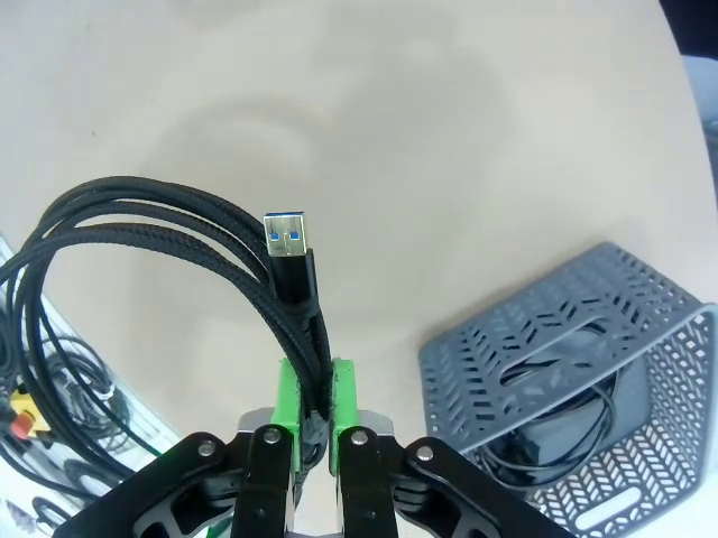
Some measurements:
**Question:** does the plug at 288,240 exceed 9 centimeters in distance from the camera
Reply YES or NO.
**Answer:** YES.

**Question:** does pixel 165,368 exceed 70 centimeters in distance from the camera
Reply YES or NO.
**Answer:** NO.

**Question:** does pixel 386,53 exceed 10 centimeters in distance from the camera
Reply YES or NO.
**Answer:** YES.

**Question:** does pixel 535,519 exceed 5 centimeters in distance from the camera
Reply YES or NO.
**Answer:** YES.

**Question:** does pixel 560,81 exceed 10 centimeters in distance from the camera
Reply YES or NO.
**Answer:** YES.

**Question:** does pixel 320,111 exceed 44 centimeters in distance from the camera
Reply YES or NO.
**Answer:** NO.

